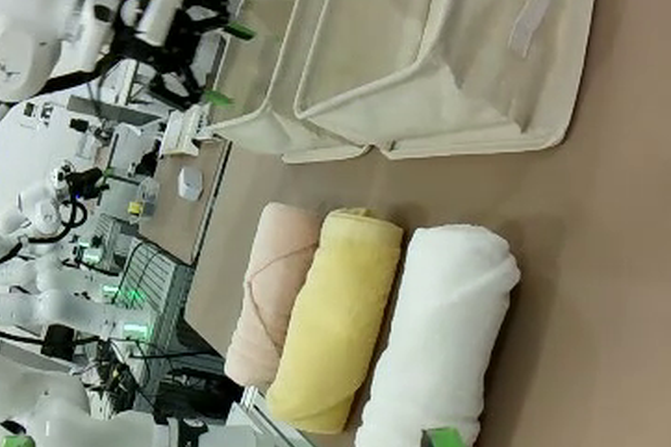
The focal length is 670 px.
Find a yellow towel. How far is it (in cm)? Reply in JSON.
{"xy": [340, 308], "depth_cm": 61.5}
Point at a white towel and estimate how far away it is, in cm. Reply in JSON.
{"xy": [458, 268], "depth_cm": 44.4}
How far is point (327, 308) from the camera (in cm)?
62.2
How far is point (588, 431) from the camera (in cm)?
37.7
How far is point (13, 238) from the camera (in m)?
2.207
